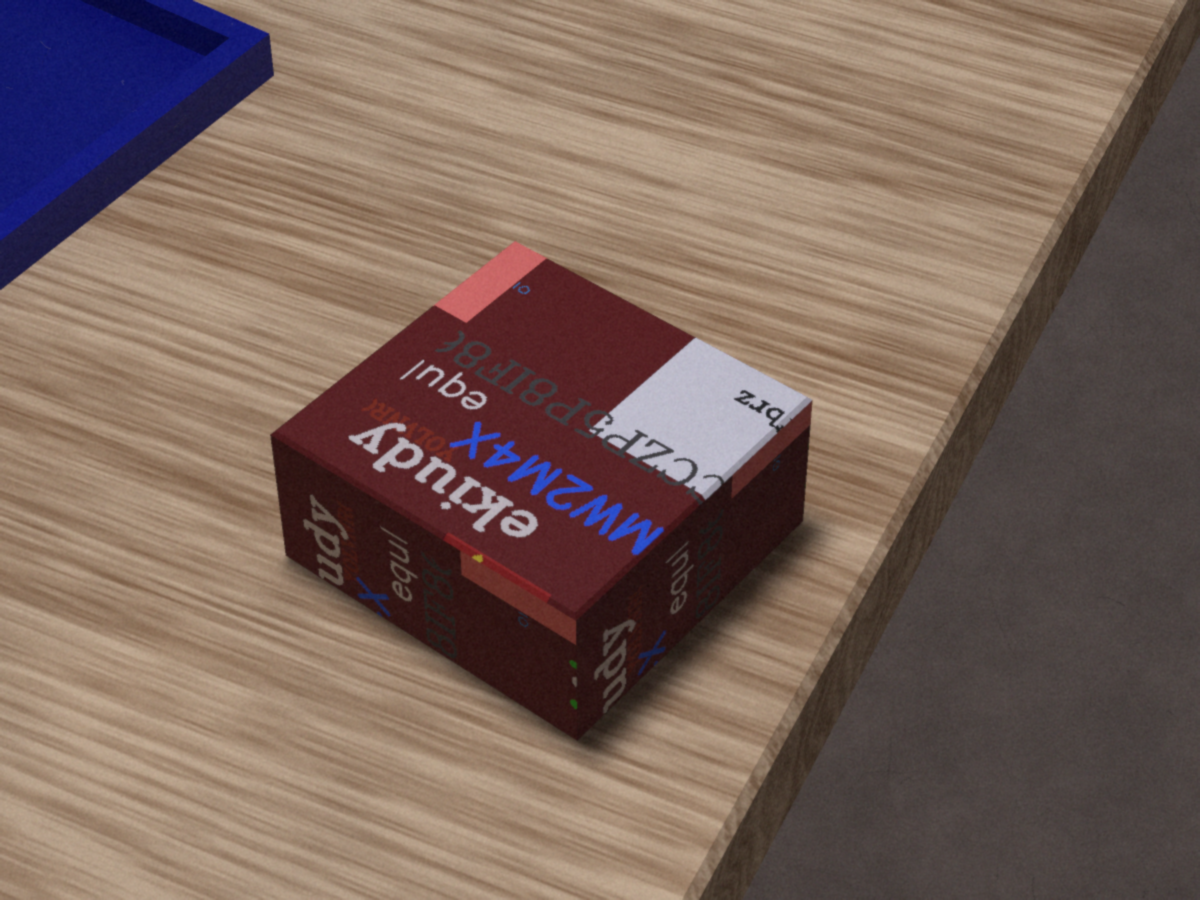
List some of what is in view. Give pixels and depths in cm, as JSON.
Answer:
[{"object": "box", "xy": [543, 483], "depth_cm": 44.5}]

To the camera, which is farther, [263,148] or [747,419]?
[263,148]

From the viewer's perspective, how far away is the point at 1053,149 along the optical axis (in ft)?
1.840

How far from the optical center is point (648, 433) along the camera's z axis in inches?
17.86

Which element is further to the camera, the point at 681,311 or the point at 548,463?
the point at 681,311

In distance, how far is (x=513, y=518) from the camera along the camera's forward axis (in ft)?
1.442

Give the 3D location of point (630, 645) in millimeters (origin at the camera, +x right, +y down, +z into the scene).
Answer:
(5, 33, 446)

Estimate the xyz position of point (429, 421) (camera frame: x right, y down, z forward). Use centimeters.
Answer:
(-3.0, -0.5, 45.6)

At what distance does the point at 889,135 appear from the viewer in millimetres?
564

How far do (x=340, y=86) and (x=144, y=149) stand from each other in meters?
0.050

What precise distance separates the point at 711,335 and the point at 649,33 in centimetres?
10.1

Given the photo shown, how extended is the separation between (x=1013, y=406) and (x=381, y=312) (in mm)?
1118

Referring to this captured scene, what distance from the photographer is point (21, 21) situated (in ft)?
1.932

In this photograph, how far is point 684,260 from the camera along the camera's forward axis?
53.6 centimetres

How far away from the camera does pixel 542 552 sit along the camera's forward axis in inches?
17.08

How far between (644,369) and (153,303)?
11.7 centimetres

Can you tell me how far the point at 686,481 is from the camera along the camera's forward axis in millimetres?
445

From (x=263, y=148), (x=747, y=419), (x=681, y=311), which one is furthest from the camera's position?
(x=263, y=148)
